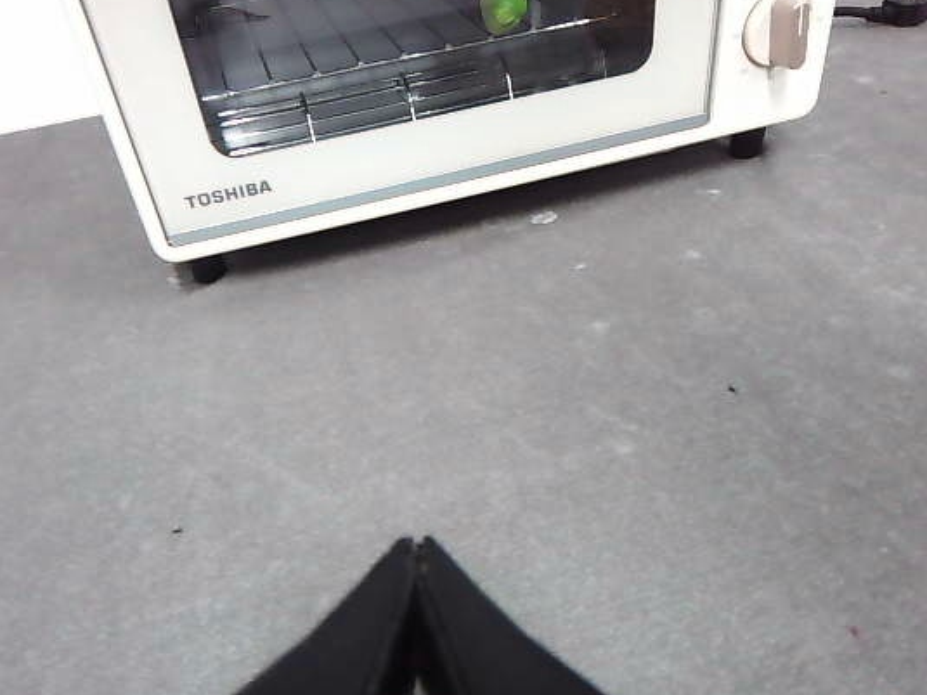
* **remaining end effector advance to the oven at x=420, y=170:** 31.1 cm
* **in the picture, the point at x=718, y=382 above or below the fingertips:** above
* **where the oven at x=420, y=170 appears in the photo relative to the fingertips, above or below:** above
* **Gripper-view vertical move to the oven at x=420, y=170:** up
